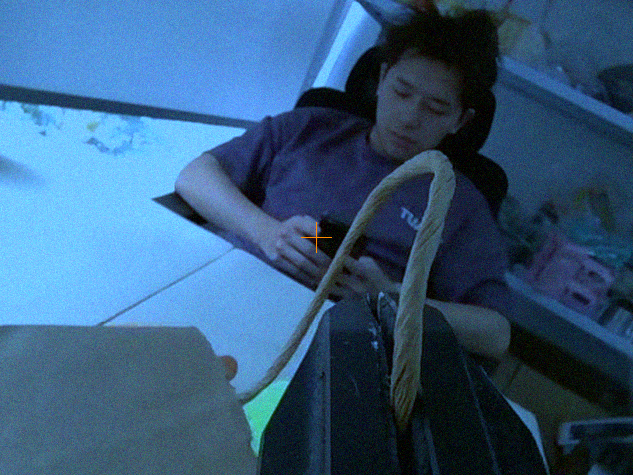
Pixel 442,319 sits 8.1 centimeters from the camera.
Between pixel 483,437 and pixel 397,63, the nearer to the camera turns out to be pixel 483,437.
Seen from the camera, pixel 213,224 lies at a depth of 100.3 centimeters.
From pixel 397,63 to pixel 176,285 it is 61.7 centimeters.
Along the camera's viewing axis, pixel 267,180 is 105.5 centimeters out.
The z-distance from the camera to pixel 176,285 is 52.9 centimeters.
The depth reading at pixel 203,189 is 101.3 centimeters.
